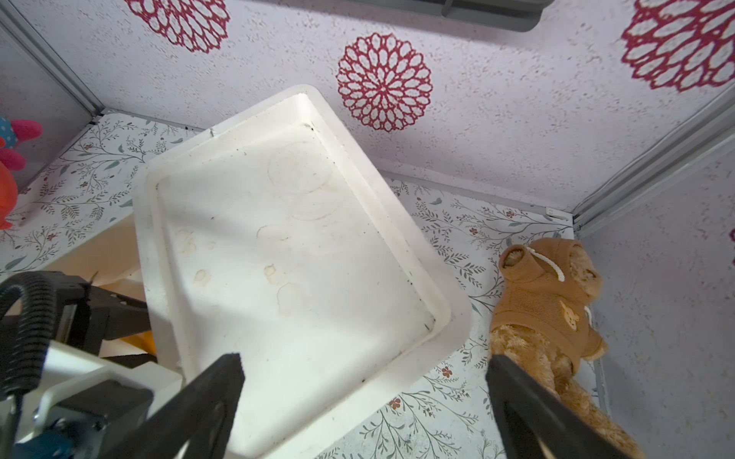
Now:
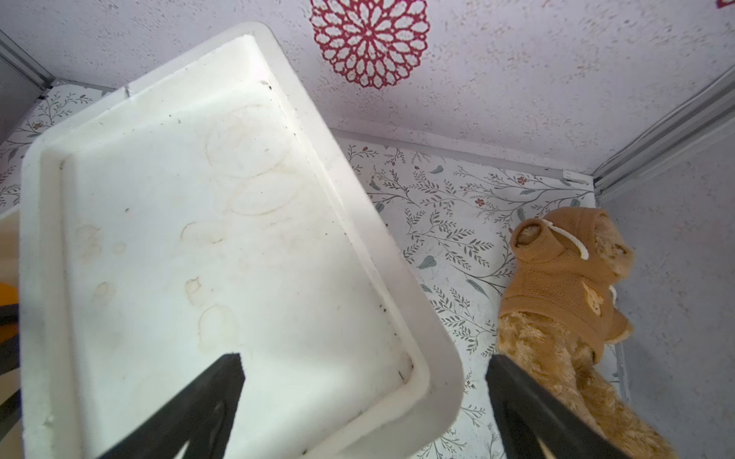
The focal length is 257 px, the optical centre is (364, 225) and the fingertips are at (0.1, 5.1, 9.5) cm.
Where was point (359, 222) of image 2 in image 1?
[397, 220]
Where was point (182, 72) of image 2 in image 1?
[253, 119]
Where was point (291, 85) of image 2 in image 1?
[339, 128]
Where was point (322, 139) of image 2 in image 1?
[364, 164]
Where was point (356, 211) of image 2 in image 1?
[394, 213]
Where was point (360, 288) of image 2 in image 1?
[392, 269]
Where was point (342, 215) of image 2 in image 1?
[378, 217]
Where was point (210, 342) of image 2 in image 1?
[287, 308]
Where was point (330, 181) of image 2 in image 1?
[372, 192]
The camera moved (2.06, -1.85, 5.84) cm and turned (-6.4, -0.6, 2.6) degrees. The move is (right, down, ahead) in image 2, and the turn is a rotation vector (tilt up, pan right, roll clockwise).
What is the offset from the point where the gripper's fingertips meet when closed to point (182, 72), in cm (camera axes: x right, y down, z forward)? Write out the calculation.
Match in image 1: (253, 119)
Lens distortion: small
Without the rotation = (253, 119) rotated by (6.4, 0.6, -2.6) degrees = (245, 90)
Disparity in x = 245 - 182 = 63 px
Pixels from centre = 245 - 364 = -119 px
Depth = (focal length × move right - pixels from centre × move ahead) / disparity = (257 × 2.06 - (-119) × 5.84) / 63 = (529.42 - (-694.96)) / 63 = 1224.38 / 63 = 19.4 cm
Right of the camera ≈ -13.7 cm
Down from the camera ≈ -10.7 cm
From the fingertips = (right, down, depth) - fingertips = (-13.7, -10.7, 19.4) - (0.1, 5.1, 9.5) = (-13.8, -15.8, 9.9) cm
Would the fingertips close on that exact spot? no
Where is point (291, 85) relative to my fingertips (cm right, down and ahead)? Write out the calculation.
Match in image 1: (339, 128)
Lens distortion: small
Without the rotation = (339, 128) rotated by (6.4, 0.6, -2.6) degrees = (335, 95)
Disparity in x = 335 - 291 = 44 px
Pixels from centre = 335 - 364 = -29 px
Depth = (focal length × move right - pixels from centre × move ahead) / disparity = (257 × 2.06 - (-29) × 5.84) / 44 = (529.42 - (-169.36)) / 44 = 698.78 / 44 = 15.9 cm
Right of the camera ≈ -4.5 cm
Down from the camera ≈ -8.1 cm
From the fingertips = (right, down, depth) - fingertips = (-4.5, -8.1, 15.9) - (0.1, 5.1, 9.5) = (-4.6, -13.2, 6.4) cm
Would the fingertips close on that exact spot? no
